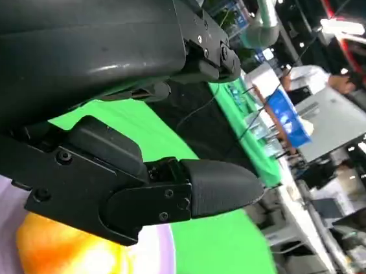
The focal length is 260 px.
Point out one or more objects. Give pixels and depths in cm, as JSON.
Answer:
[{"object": "plate", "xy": [164, 255], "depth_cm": 28.7}]

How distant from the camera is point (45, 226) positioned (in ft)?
0.565

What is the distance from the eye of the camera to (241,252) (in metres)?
0.502

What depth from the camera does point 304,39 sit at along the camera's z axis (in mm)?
5378

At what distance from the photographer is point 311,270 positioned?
2620 mm

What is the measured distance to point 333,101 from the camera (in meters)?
1.413

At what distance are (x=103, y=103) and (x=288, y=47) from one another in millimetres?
5950

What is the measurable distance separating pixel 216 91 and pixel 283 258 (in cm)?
280.2

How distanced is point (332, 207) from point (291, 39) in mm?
4275

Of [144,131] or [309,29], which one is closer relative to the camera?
[144,131]

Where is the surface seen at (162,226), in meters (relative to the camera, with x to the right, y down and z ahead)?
(-0.025, 0.108, 0.308)

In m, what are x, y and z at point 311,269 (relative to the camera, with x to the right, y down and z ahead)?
(1.368, 1.415, 2.634)

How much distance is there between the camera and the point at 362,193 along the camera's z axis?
4.171m

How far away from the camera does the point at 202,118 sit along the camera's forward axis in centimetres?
88.2

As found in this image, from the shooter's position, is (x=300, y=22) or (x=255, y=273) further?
(x=300, y=22)

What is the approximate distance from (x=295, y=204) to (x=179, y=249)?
993mm

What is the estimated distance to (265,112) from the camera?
0.990 metres

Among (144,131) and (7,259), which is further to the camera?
(144,131)
